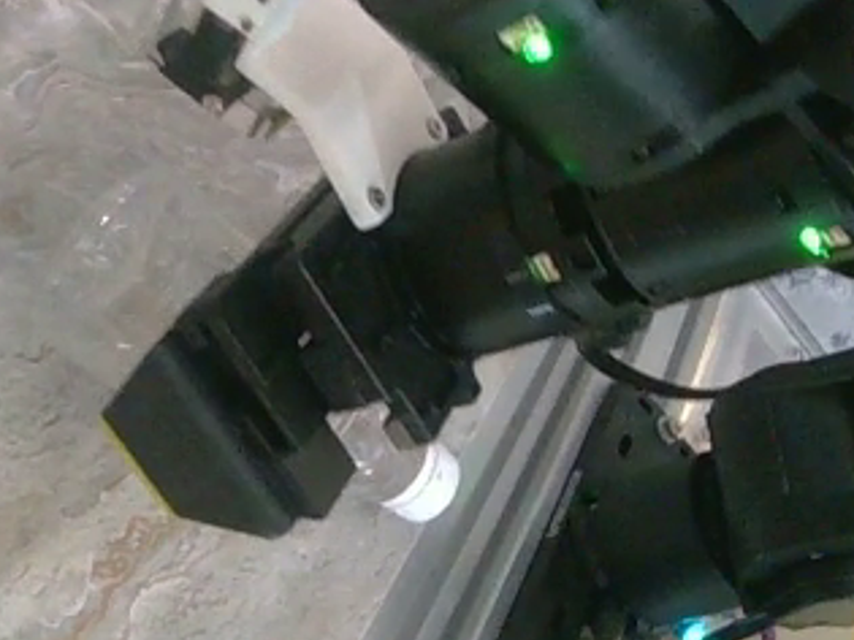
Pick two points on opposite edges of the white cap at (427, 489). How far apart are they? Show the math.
Real span ≈ 2.9 cm
Opposite edges: (405, 519), (452, 456)
Span in pixels = sqrt((452 - 405)^2 + (519 - 456)^2) = 79 px
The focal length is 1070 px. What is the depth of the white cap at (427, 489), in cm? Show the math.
Depth = focal length * real span / span in pixels = 1070 * 2.9 / 79 = 39.3 cm
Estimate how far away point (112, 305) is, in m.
0.365
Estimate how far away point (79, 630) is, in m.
0.307
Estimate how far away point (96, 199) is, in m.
0.381
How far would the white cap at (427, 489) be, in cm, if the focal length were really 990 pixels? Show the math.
Depth = focal length * real span / span in pixels = 990 * 2.9 / 79 = 36.3 cm
